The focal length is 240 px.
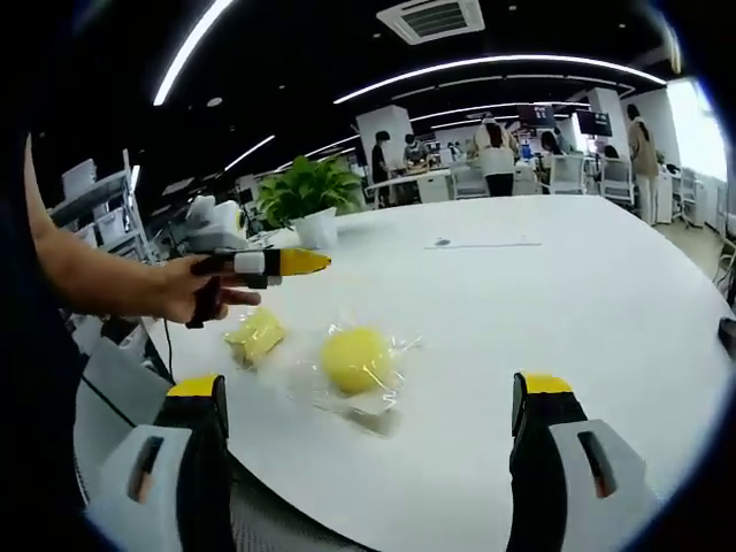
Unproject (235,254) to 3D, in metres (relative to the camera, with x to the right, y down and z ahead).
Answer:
(-0.150, -0.019, 0.239)

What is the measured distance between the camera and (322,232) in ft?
2.674

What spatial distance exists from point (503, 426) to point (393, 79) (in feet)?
14.911

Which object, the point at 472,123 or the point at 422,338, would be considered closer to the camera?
the point at 422,338

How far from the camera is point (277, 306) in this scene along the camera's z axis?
50.5 cm

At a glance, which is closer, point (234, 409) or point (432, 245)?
point (234, 409)

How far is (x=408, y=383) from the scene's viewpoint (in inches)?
9.58

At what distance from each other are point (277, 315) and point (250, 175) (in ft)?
19.563

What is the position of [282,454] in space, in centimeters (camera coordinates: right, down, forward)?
(-9.0, 18.6, 18.2)

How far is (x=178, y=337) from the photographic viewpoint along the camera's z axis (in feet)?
1.571

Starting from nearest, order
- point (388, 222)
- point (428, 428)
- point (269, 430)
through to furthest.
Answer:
point (428, 428), point (269, 430), point (388, 222)

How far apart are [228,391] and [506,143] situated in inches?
112.20

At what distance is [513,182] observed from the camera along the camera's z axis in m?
2.260

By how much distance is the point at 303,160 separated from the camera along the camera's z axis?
70.1 cm

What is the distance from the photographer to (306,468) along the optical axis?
0.545 feet

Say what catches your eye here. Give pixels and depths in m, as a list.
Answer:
- white table [553,299]: 0.281 m
- potted plant [308,193]: 0.714 m
- round yellow silicone block [355,357]: 0.246 m

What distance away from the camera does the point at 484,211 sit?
2.565ft

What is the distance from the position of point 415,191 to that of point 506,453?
3.558m
